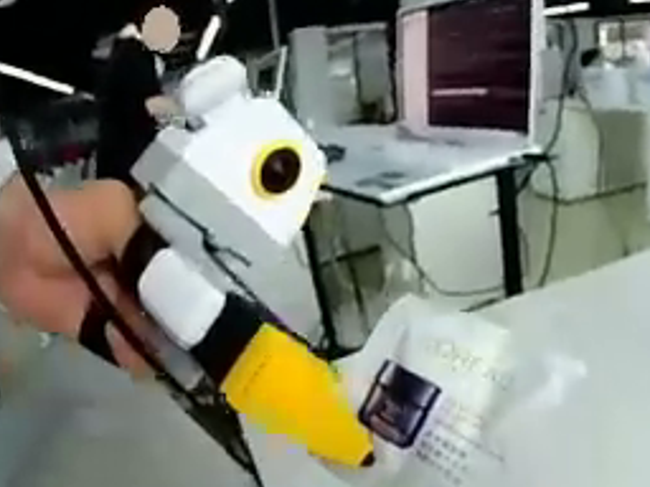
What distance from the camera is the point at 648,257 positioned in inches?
22.82

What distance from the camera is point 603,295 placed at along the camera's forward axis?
0.51 meters

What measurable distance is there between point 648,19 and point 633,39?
316 mm

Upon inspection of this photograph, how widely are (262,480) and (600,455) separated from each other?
23.5 centimetres

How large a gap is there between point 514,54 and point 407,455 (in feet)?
2.15

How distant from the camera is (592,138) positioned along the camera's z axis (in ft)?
10.59

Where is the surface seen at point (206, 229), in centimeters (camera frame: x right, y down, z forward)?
(-5.2, -0.7, 22.9)

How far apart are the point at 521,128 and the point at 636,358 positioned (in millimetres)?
391

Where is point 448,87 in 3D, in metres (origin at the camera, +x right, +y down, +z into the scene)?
(0.184, -0.250, 0.816)

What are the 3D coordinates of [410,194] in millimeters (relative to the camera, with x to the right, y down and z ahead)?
(98, -57, 618)

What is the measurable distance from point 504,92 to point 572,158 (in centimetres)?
304.1

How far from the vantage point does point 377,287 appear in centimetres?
231.2

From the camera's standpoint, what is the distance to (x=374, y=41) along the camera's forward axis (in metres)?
5.38

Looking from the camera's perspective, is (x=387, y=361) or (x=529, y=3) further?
(x=529, y=3)

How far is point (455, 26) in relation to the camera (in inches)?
30.46

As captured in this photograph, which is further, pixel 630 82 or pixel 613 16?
pixel 613 16

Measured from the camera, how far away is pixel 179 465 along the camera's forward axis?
1.259 feet

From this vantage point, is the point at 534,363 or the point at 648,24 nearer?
the point at 534,363

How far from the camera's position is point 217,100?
238mm

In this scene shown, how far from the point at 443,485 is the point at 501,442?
20 mm

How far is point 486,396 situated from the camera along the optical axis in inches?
5.21

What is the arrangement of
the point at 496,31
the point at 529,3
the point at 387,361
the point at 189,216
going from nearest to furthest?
the point at 387,361, the point at 189,216, the point at 529,3, the point at 496,31

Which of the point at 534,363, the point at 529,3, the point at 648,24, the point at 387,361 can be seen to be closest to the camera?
the point at 534,363
